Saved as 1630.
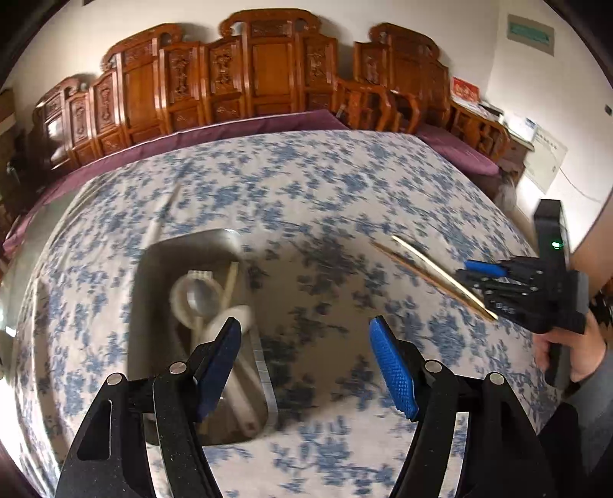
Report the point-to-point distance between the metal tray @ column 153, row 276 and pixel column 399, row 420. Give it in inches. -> 11.7 in
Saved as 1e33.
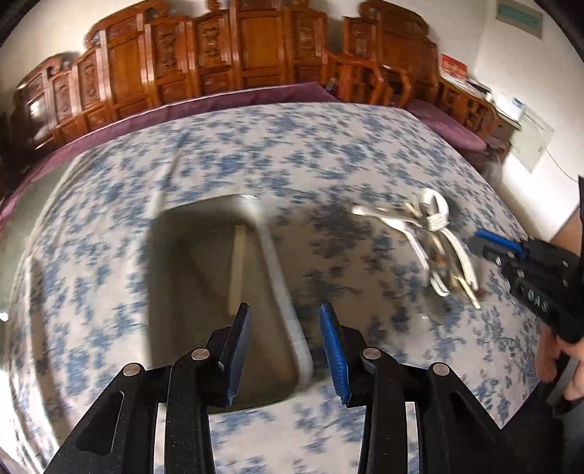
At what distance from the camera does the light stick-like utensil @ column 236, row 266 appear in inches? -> 10.0 in
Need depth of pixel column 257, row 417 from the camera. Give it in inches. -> 6.2 in
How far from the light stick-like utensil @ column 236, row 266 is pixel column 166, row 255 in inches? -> 3.2 in
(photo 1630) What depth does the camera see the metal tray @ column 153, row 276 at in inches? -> 9.0 in
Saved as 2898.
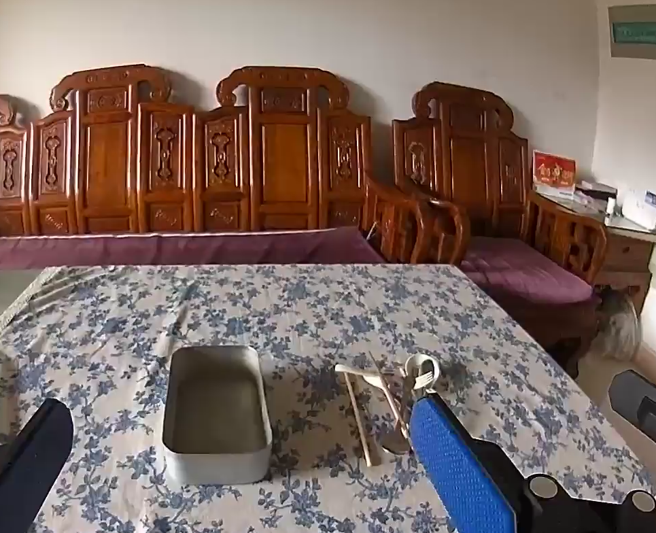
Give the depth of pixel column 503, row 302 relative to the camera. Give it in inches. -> 48.1 in
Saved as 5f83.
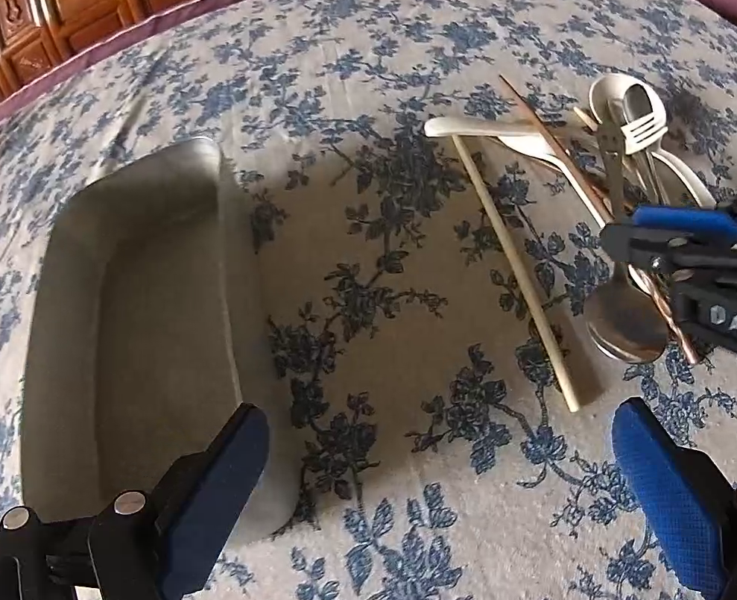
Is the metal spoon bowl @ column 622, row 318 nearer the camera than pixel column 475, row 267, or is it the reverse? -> the metal spoon bowl @ column 622, row 318
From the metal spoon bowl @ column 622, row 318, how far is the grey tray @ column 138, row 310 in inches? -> 10.3 in
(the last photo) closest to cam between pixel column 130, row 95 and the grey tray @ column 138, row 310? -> the grey tray @ column 138, row 310
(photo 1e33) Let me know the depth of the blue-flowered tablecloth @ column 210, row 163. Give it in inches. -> 14.9 in
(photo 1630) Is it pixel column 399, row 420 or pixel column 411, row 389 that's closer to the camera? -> pixel column 411, row 389
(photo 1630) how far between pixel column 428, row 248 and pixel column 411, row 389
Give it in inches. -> 11.3 in
